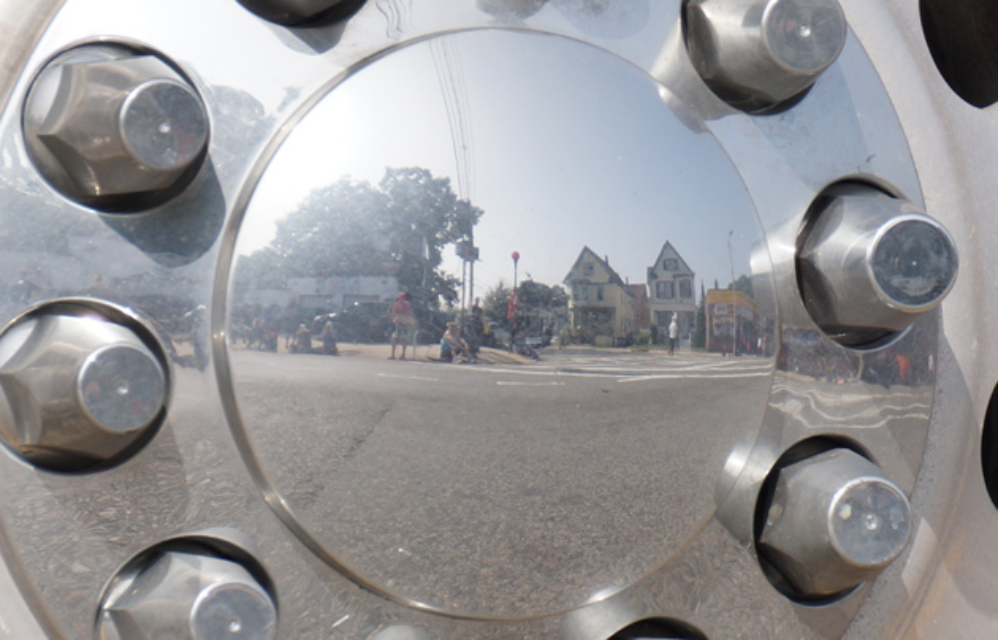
the lug nut near <113, 125> aperture needed (cm): 4.8
depth reading for the lug nut near <113, 125> (cm): 34.6
